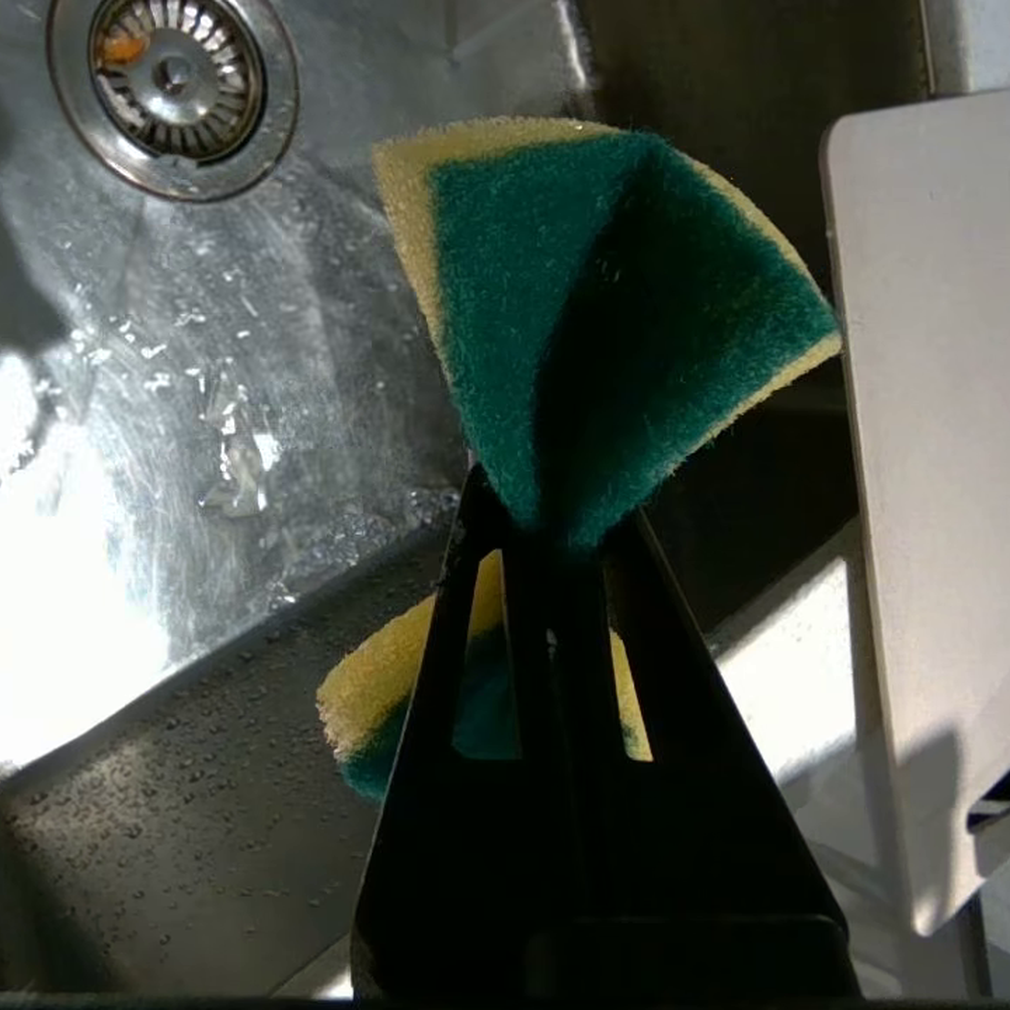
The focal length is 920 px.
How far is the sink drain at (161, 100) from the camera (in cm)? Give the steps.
Physical span ≈ 11.1 cm
Edges: (61, 100), (296, 100)
Apparent span = 296 − 61 = 235 px
Distance from the camera = focal length × physical span ÷ apparent span = 920 × 11.1 ÷ 235 = 43.5 cm
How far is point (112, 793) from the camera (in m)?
0.404
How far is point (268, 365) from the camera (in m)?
0.465
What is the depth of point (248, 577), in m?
0.472
